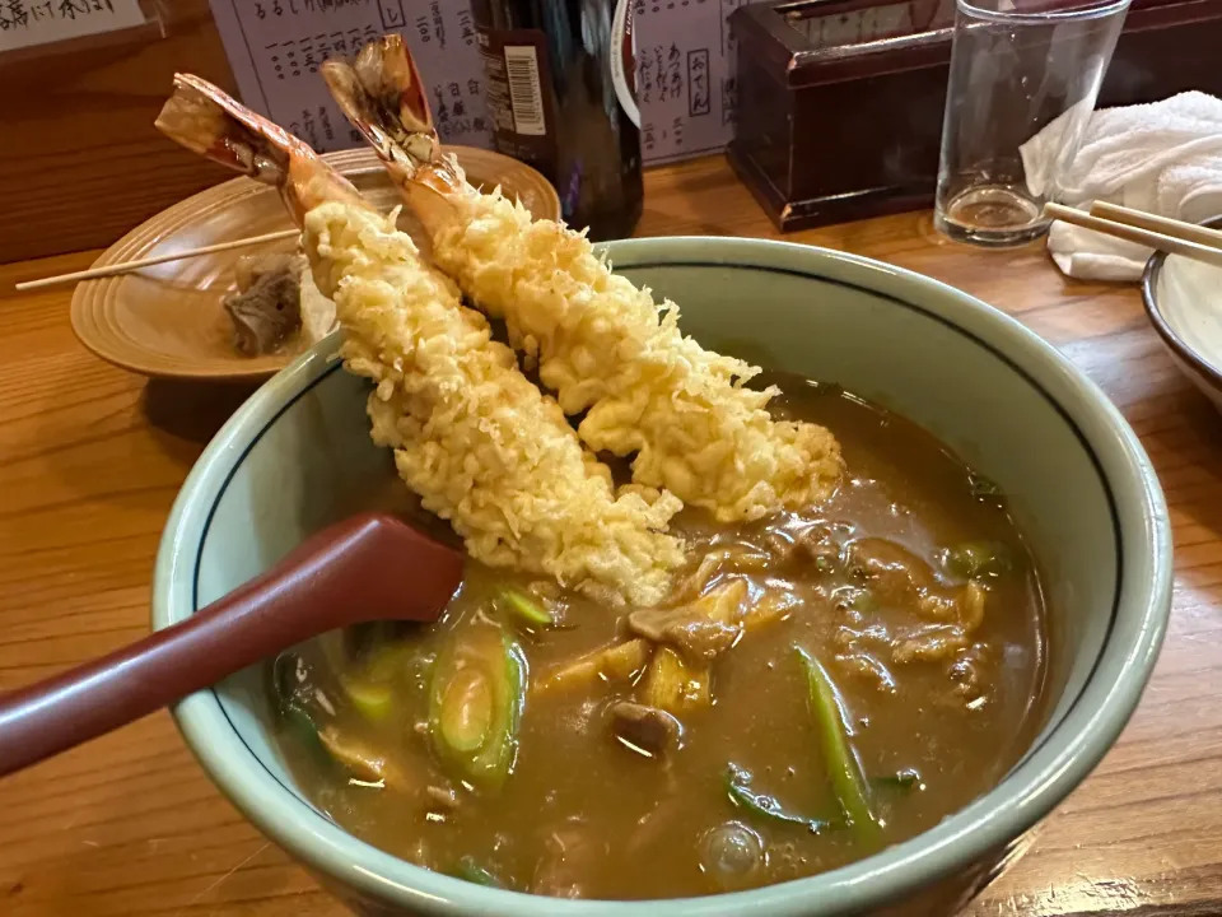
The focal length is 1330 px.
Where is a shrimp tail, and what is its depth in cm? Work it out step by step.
Location: (251, 145)
Edge pixels: (169, 97), (365, 206)
Span in pixels = sqrt((365 - 169)^2 + (206 - 97)^2) = 224 px
Physical span: about 5.1 cm
Distance from the camera = focal length * physical span / span in pixels = 1330 * 5.1 / 224 = 30.3 cm
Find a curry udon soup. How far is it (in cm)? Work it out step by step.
Location: (696, 696)
Edge pixels: (308, 791), (1040, 606)
Span in pixels = sqrt((1040 - 308)^2 + (791 - 606)^2) = 755 px
Physical span: about 15.2 cm
Distance from the camera = focal length * physical span / span in pixels = 1330 * 15.2 / 755 = 26.8 cm
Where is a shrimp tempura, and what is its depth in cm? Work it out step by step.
Location: (444, 381)
Edge pixels: (189, 79), (635, 603)
Span in pixels = sqrt((635 - 189)^2 + (603 - 79)^2) = 688 px
Physical span: about 15.1 cm
Distance from the camera = focal length * physical span / span in pixels = 1330 * 15.1 / 688 = 29.2 cm
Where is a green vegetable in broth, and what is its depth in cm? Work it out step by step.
Location: (838, 752)
Edge pixels: (800, 647), (868, 841)
Span in pixels = sqrt((868 - 800)^2 + (841 - 647)^2) = 206 px
Physical span: about 3.9 cm
Distance from the camera = focal length * physical span / span in pixels = 1330 * 3.9 / 206 = 25.2 cm
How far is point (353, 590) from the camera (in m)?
0.259
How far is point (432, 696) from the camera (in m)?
0.275
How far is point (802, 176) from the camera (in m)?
0.438
